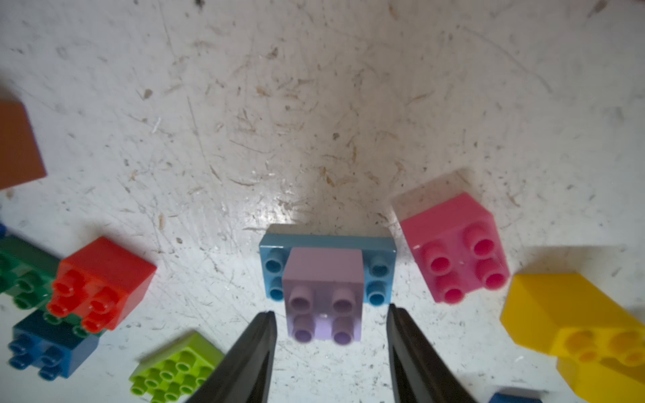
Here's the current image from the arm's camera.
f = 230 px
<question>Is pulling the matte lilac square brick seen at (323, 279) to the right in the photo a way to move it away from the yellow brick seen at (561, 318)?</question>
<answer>no</answer>
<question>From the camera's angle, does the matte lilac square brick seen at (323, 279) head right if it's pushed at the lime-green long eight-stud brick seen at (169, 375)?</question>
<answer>no</answer>
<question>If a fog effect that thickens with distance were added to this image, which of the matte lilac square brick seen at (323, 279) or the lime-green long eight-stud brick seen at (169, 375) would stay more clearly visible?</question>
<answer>the matte lilac square brick</answer>
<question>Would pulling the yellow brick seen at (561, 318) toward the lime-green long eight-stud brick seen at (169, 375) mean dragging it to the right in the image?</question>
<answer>no</answer>
